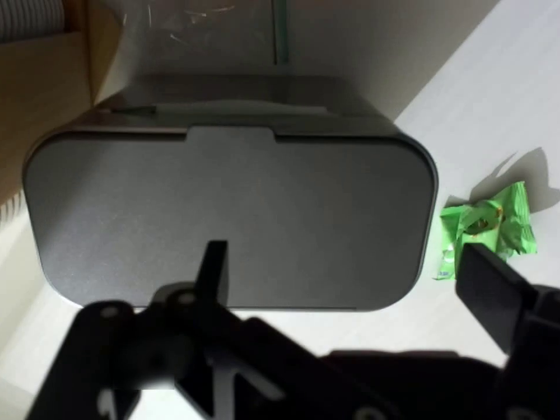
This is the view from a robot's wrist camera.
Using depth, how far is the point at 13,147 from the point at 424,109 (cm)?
37.9 centimetres
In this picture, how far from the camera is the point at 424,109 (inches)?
17.9 inches
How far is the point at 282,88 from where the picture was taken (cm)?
35.9 centimetres
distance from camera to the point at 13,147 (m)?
0.273 metres
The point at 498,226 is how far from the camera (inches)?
19.0 inches
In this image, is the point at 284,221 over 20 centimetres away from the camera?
yes
